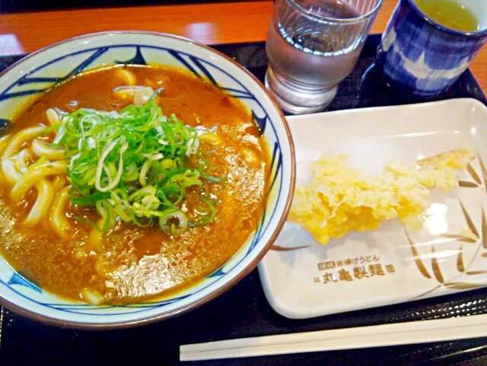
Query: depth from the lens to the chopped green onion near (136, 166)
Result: 42.8 cm
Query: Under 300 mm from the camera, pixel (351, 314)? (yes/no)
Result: no
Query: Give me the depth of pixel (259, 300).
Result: 45.9 cm
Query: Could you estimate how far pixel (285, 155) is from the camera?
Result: 43.4 cm
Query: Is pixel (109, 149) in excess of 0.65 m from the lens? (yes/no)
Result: no
